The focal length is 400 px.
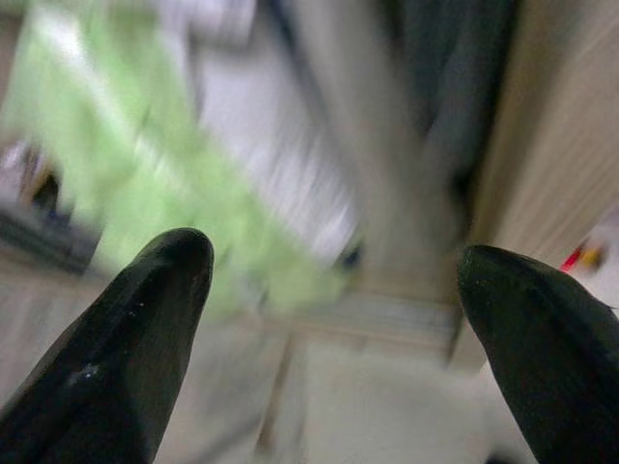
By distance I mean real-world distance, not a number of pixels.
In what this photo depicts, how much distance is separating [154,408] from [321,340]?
2.380 ft

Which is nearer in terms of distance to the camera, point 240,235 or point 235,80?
point 235,80

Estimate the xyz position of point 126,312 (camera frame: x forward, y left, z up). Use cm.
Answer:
(6.3, 3.0, -1.3)

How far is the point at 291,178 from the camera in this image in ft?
1.231

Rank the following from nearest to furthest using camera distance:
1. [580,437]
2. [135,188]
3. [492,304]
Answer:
[580,437] < [492,304] < [135,188]

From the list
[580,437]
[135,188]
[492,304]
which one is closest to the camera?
[580,437]

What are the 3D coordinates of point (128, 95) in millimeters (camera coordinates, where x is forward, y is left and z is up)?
(368, 173, 128)

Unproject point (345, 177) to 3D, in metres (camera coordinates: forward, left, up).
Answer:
(0.411, -0.034, 0.056)

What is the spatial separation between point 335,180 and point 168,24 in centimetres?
20.7

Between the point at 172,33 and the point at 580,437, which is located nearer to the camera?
the point at 580,437

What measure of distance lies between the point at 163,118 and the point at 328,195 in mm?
173

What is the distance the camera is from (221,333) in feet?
2.710

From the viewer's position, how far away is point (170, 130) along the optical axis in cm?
37.2

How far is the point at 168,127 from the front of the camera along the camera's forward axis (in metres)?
0.370

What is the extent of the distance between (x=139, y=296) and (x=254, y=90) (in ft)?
0.907

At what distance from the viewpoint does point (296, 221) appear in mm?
401

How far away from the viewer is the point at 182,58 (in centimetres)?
28.6

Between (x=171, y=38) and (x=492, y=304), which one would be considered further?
(x=171, y=38)

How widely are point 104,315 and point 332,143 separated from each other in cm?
34.1

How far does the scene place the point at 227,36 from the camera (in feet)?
0.842

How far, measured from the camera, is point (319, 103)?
35.5 centimetres

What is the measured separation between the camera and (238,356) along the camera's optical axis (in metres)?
0.799

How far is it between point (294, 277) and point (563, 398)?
40.9 centimetres
